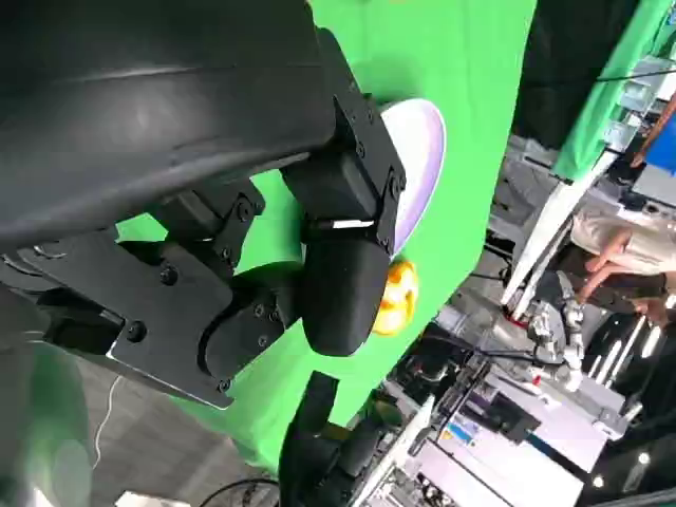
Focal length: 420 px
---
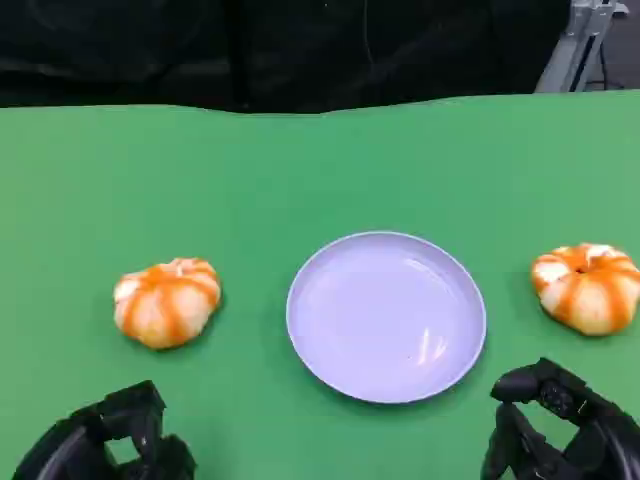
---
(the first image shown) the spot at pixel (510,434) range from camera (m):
4.06
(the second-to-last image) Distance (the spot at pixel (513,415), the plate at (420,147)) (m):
4.35
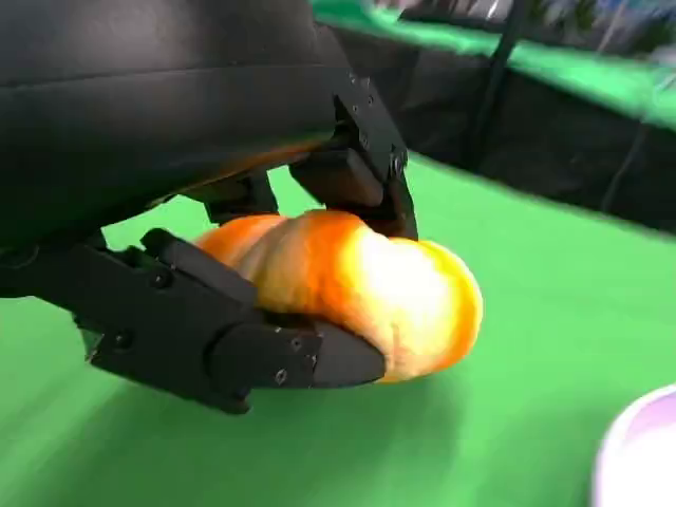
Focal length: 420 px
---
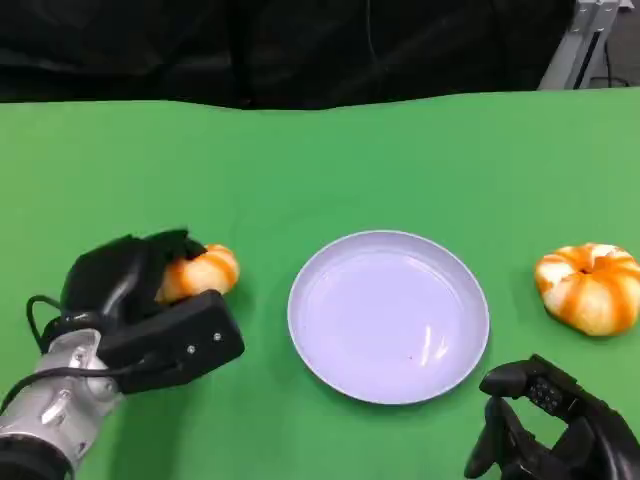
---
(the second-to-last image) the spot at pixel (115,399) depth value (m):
0.16
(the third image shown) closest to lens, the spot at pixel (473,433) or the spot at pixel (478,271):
spot at pixel (473,433)
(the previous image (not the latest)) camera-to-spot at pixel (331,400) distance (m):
0.18
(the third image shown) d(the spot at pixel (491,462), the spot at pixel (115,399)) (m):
0.15
